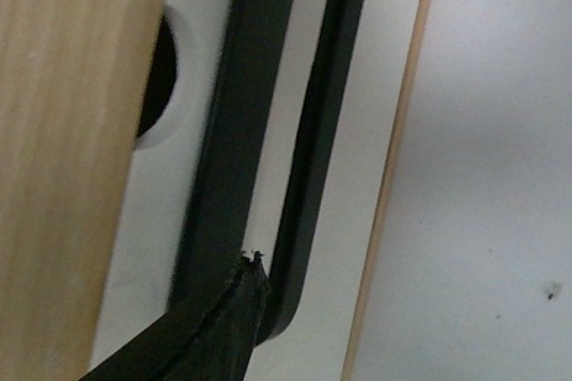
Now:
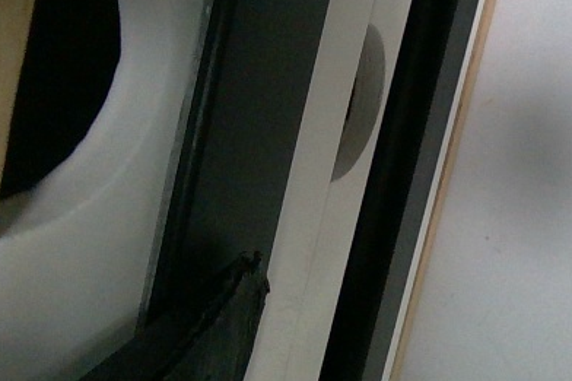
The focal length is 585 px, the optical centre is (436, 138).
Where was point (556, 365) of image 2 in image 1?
[475, 313]
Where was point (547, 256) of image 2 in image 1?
[465, 230]
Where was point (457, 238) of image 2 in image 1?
[400, 221]
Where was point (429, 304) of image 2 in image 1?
[381, 273]
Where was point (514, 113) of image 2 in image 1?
[437, 125]
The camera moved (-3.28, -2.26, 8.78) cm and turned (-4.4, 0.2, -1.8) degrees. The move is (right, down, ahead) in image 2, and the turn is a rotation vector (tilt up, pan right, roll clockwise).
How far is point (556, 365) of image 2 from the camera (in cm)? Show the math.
Match in image 1: (475, 313)
Lens distortion: small
Corrected for the turn = (475, 313) rotated by (4.4, -0.2, 1.8) degrees = (467, 266)
Shift in y = 266 - 365 = -99 px
Pixels from centre = 266 - 138 = 128 px
Depth = (focal length * move down - pixels from centre * move ahead) / shift = (585 * (-2.26) - 128 * 8.78) / (-99) = (-1322.1 - 1123.84) / (-99) = -2445.94 / (-99) = 24.7 cm
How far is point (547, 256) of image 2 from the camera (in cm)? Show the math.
Match in image 1: (465, 230)
Lens distortion: small
Corrected for the turn = (465, 230) rotated by (4.4, -0.2, 1.8) degrees = (461, 185)
Shift in x = 461 - 547 = -86 px
Pixels from centre = 461 - 436 = 25 px
Depth = (focal length * move right - pixels from centre * move ahead) / shift = (585 * (-3.28) - 25 * 8.78) / (-86) = (-1918.8 - 219.5) / (-86) = -2138.3 / (-86) = 24.9 cm
